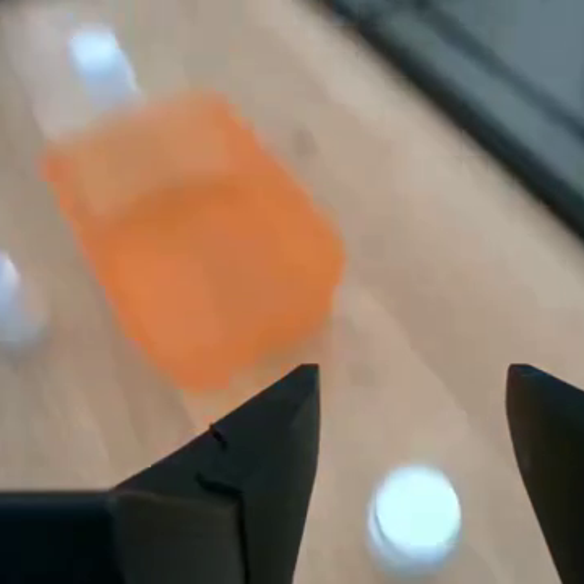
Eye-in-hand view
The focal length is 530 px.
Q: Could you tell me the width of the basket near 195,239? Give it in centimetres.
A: 16.0 centimetres.
